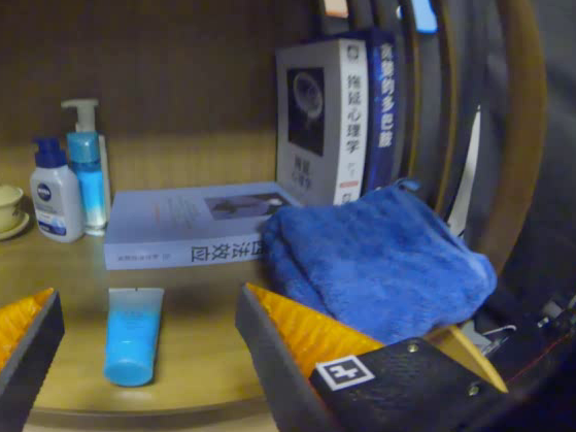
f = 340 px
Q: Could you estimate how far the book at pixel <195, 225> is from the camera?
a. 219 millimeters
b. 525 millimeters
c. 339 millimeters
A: c
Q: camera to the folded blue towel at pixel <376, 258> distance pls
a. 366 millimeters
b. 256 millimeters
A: b
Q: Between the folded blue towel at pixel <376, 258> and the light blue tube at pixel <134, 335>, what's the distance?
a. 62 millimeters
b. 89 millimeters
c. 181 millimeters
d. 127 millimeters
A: c
